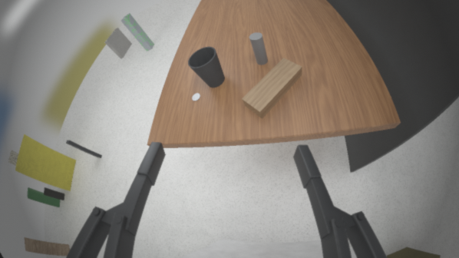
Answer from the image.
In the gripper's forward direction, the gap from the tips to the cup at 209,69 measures 26 centimeters.
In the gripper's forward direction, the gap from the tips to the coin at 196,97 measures 28 centimeters.
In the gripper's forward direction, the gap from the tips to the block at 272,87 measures 21 centimeters.
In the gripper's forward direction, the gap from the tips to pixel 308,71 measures 26 centimeters.
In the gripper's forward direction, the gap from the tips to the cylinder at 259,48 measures 29 centimeters.
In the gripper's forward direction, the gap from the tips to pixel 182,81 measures 36 centimeters.
